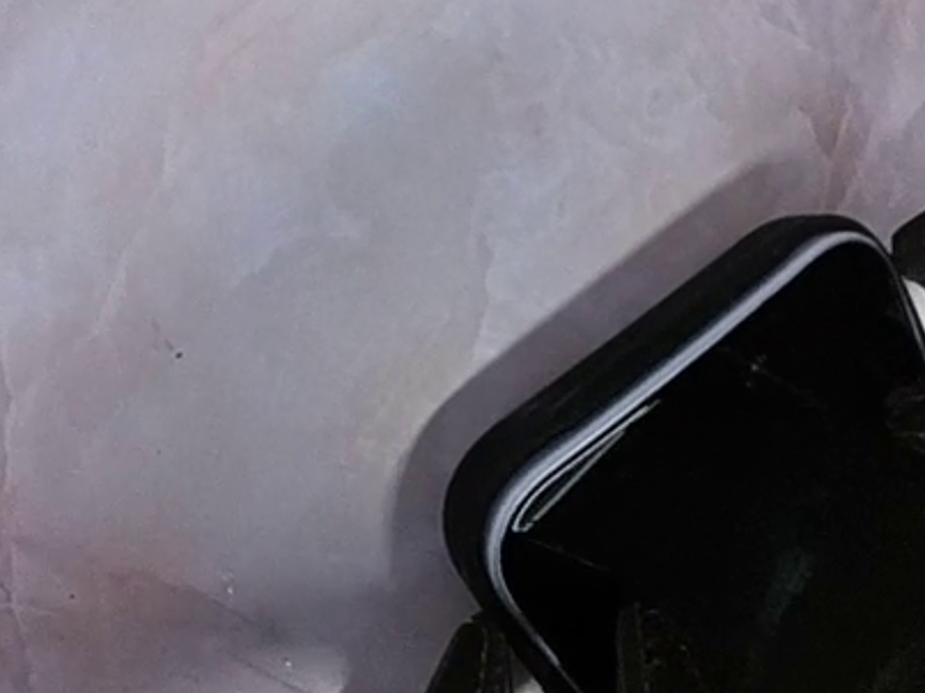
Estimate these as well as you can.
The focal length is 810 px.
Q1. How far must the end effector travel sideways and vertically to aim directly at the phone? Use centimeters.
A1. 2 cm to the right, then 3 cm up

